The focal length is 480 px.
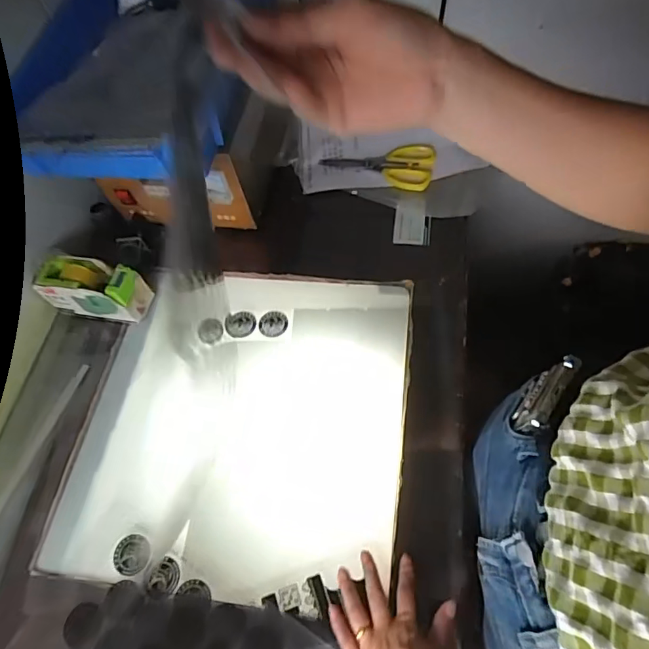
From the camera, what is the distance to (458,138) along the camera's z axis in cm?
28.8

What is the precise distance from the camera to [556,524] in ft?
0.903

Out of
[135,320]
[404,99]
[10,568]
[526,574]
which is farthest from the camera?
[135,320]

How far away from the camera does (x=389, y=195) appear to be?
2.460 feet

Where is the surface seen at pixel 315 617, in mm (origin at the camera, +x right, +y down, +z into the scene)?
(-9, 303, 495)

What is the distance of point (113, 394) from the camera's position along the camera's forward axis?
64.1 cm

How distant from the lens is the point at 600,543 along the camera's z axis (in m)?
0.239

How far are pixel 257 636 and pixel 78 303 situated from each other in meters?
0.480

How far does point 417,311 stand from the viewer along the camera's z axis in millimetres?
644

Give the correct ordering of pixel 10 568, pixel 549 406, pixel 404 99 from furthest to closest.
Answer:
1. pixel 10 568
2. pixel 549 406
3. pixel 404 99

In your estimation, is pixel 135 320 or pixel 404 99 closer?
pixel 404 99

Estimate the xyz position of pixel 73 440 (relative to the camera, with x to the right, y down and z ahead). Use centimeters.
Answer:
(-32.5, 15.1, 62.1)

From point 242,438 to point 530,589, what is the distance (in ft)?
1.192

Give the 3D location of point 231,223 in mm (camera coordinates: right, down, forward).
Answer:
(-143, -154, 735)

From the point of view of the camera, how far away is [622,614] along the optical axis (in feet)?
0.680

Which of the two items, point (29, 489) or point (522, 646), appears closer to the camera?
point (522, 646)

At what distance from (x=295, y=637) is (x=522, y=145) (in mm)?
488

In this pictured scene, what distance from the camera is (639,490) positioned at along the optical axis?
22.4cm

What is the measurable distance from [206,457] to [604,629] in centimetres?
46.3

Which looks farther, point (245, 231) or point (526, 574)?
point (245, 231)

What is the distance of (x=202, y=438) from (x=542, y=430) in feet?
1.295

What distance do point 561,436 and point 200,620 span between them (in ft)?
1.401

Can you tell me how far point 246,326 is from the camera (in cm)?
66.8
